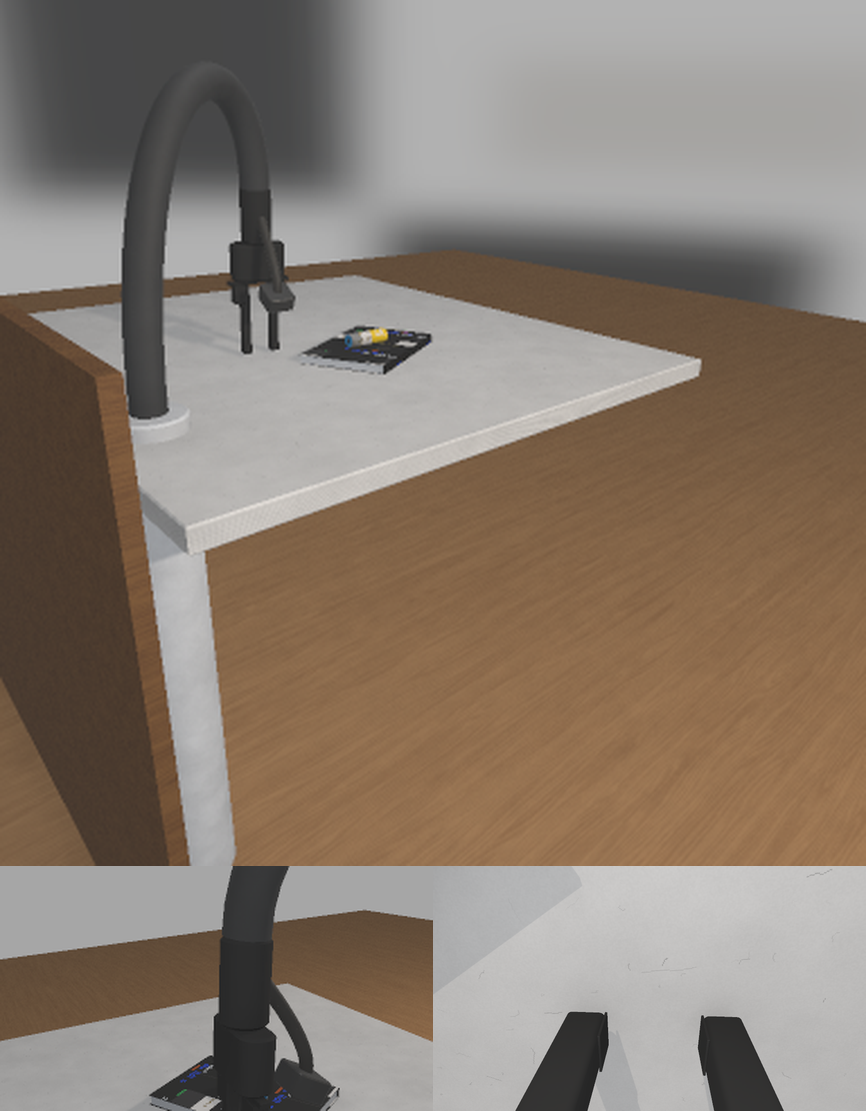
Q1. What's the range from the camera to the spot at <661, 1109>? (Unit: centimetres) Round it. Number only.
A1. 13

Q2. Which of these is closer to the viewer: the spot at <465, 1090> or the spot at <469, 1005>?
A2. spot at <469, 1005>

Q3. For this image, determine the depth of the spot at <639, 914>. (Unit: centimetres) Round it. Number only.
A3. 9

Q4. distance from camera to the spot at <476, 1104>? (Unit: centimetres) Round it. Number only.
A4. 13

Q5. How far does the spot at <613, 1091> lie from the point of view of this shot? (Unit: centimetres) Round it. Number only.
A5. 13

